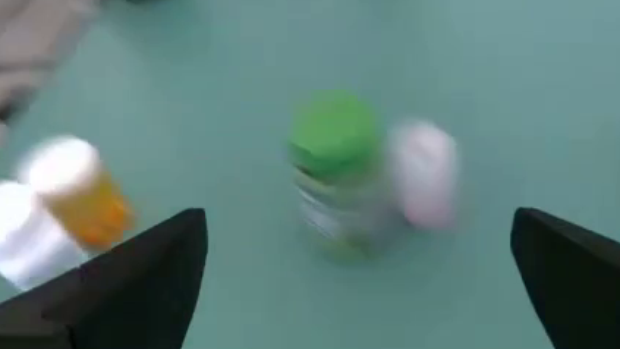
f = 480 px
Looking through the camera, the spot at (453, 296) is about 26 cm away.
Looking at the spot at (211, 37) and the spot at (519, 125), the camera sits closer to the spot at (519, 125).
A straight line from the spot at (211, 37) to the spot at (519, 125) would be 30 cm long.
